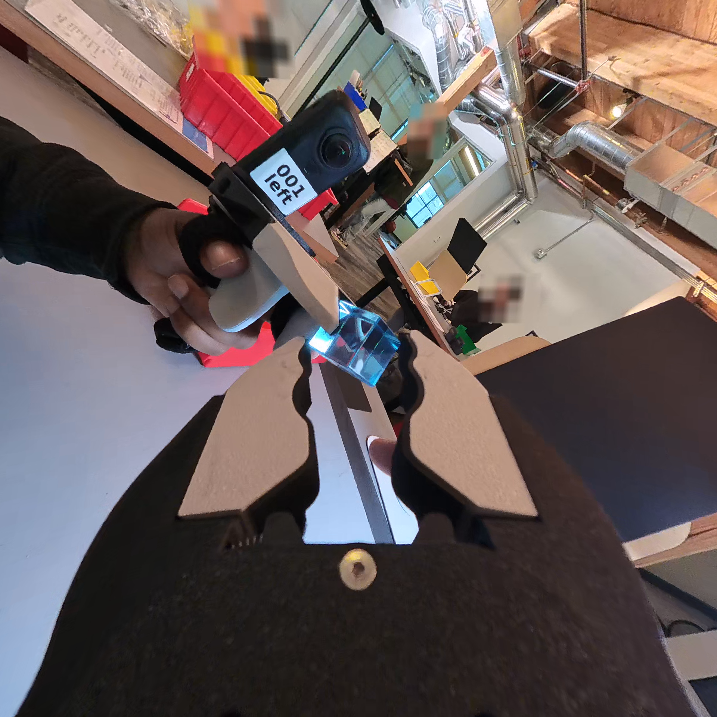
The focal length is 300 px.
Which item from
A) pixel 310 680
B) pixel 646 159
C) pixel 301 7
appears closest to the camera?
pixel 310 680

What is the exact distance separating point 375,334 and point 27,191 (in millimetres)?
245

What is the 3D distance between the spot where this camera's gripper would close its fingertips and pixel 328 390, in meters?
0.445

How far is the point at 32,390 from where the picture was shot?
24.6 cm

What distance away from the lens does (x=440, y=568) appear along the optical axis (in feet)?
0.162

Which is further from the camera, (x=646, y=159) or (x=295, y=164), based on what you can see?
(x=646, y=159)

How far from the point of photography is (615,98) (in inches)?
134.44

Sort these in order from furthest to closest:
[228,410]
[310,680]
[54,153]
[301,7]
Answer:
1. [301,7]
2. [54,153]
3. [228,410]
4. [310,680]

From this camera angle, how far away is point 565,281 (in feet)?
14.026

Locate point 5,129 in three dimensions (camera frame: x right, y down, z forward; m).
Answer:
(-0.226, -0.147, 0.192)

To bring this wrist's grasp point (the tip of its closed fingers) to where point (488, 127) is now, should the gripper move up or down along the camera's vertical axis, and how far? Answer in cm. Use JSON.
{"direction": "up", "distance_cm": 374.1}

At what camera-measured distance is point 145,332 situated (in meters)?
0.353

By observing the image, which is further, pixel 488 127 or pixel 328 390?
pixel 488 127

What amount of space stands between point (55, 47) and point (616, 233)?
5459 mm

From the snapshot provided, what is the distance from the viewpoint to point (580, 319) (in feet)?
13.333

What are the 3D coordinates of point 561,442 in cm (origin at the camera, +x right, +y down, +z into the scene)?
(30.7, 12.7, 45.5)

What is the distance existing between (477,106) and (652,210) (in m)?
2.601

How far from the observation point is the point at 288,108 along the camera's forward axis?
4933 mm

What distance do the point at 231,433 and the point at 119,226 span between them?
19.7 cm

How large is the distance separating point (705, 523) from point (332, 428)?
2.502 metres

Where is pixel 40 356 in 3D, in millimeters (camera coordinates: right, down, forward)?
(-278, -1, 263)

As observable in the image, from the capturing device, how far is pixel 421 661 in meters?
0.040

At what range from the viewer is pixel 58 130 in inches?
16.84

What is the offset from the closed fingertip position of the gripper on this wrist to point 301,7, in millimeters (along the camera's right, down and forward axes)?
(-892, -5457, 4542)

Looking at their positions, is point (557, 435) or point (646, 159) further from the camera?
point (646, 159)

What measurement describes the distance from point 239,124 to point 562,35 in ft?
14.484

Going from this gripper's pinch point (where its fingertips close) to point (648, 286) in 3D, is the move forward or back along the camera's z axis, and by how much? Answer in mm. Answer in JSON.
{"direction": "forward", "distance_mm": 3568}
